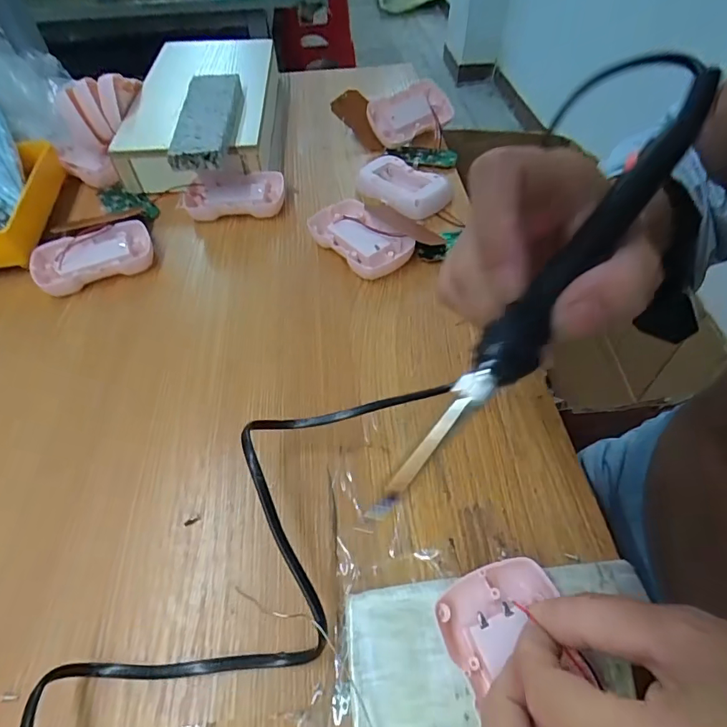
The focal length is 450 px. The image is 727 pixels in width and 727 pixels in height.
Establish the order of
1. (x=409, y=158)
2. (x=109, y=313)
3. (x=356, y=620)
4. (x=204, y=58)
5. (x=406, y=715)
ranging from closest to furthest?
(x=406, y=715), (x=356, y=620), (x=109, y=313), (x=409, y=158), (x=204, y=58)

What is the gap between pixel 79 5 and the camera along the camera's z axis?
78.3cm

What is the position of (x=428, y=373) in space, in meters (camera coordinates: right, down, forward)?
(0.044, 0.006, 0.300)

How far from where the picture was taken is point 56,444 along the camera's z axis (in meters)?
0.277

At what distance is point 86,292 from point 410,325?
10.04 inches

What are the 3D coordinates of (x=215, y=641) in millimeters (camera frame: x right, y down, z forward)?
(-68, 128, 207)

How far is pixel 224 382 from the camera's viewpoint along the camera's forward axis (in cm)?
30.0

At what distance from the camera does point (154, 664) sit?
0.201m

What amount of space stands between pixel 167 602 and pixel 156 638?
15 millimetres

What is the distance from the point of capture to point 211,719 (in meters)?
0.189

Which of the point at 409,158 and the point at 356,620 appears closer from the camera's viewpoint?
the point at 356,620

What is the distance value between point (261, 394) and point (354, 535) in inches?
4.33

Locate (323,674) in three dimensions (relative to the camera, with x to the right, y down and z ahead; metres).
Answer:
(-0.018, 0.136, 0.197)

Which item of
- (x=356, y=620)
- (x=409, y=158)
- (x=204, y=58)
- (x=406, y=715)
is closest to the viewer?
(x=406, y=715)

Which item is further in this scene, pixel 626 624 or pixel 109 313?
pixel 109 313

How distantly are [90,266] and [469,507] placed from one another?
12.86 inches

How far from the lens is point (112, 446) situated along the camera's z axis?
0.903 ft

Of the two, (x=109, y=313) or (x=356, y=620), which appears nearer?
(x=356, y=620)

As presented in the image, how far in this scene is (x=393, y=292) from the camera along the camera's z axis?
34.8cm

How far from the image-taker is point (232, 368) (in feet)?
1.009

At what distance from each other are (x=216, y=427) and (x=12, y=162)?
1.060ft

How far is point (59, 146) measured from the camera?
0.453 metres

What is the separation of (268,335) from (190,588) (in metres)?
0.172
